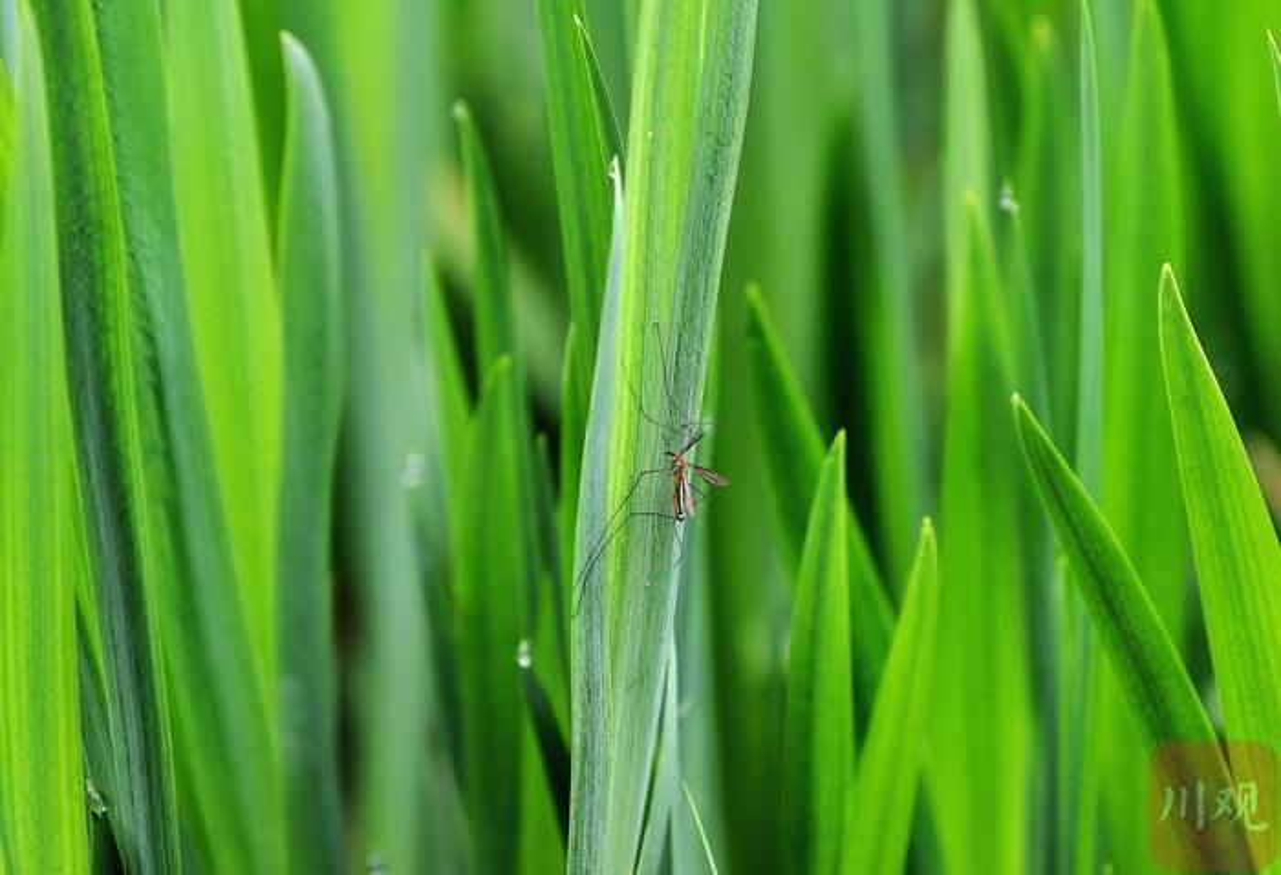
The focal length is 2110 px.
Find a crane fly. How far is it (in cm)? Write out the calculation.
Pixel: (670, 469)
Opposite edges: (575, 612), (656, 323)
Size in the image = √((656 − 575)² + (612 − 323)²) = 300 px
Real size ≈ 4.6 cm
Depth = focal length × real size / size in the image = 2110 × 4.6 / 300 = 32.4 cm
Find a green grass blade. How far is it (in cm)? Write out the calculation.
Pixel: (1137, 388)
Opposite edges: (1130, 864), (1144, 0)
Size in the image = √((1144 − 1130)² + (864 − 0)²) = 864 px
Real size ≈ 15.7 cm
Depth = focal length × real size / size in the image = 2110 × 15.7 / 864 = 38.3 cm
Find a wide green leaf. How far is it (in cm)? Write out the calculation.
Pixel: (802, 482)
Opposite edges: (747, 291), (875, 694)
Size in the image = √((875 − 747)² + (694 − 291)²) = 423 px
Real size ≈ 7.6 cm
Depth = focal length × real size / size in the image = 2110 × 7.6 / 423 = 37.9 cm
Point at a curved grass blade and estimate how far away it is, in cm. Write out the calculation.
Pixel: (1119, 612)
Opposite edges: (1016, 396), (1210, 784)
Size in the image = √((1210 − 1016)² + (784 − 396)²) = 434 px
Real size ≈ 6.8 cm
Depth = focal length × real size / size in the image = 2110 × 6.8 / 434 = 33.1 cm
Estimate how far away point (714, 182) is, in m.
0.296
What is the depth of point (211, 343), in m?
0.377
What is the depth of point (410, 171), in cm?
50.9
